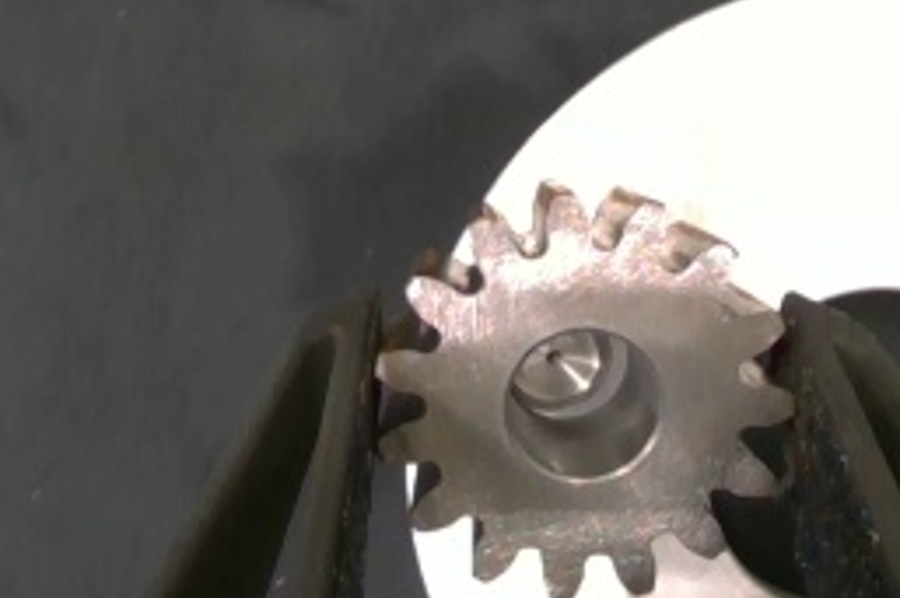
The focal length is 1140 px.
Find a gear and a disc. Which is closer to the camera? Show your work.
Gear: at (593, 386), depth ≈ 12.5 cm
Disc: at (849, 117), depth ≈ 16.0 cm
Comparison: 12.5 < 16.0
Closer: gear
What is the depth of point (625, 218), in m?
0.112
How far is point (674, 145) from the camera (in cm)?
16.0
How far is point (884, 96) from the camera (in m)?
0.159
